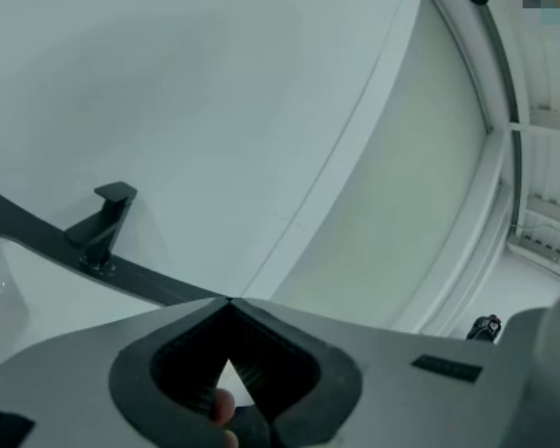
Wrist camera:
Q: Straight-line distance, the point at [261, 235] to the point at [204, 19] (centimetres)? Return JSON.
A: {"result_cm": 50}
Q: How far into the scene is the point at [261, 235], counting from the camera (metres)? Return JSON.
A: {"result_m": 0.52}
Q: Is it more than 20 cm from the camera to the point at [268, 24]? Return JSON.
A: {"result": true}
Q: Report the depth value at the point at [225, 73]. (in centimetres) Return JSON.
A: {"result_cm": 34}
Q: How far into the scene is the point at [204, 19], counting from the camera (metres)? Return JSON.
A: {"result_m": 0.27}
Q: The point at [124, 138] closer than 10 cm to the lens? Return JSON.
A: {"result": false}
